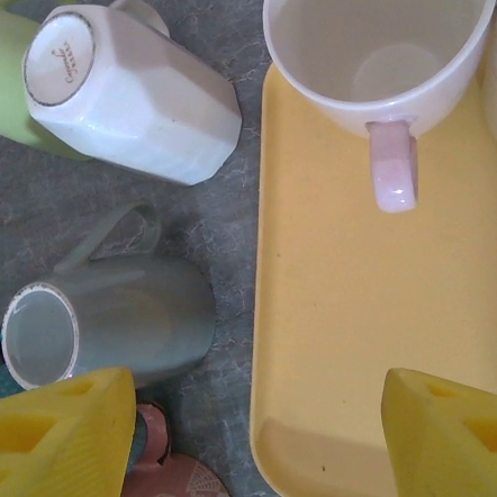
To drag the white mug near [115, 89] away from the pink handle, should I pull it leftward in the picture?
yes
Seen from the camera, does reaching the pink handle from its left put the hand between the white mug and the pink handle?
yes
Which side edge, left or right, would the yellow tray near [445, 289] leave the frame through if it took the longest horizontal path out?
left
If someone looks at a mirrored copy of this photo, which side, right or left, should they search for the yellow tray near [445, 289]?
left
